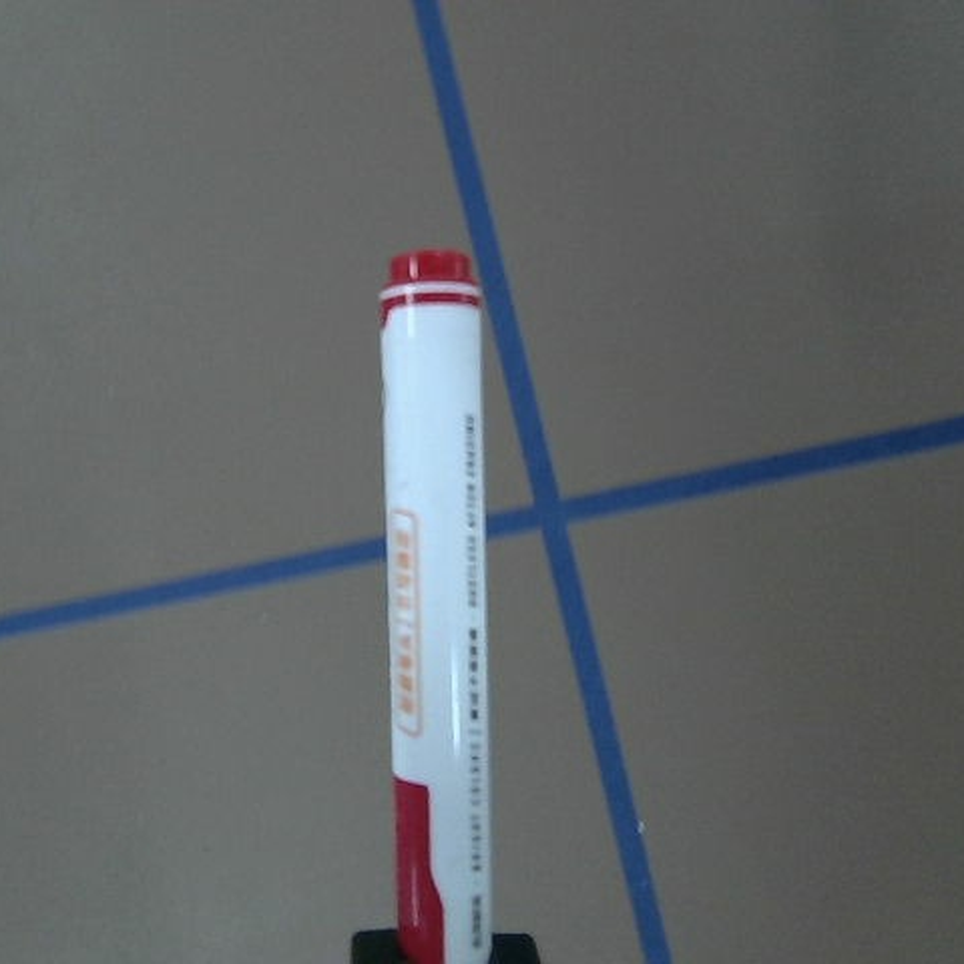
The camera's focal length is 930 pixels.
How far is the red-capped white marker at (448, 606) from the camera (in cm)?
13.9
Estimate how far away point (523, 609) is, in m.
0.36
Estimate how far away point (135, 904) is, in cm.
40.0
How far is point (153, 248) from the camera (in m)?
0.38
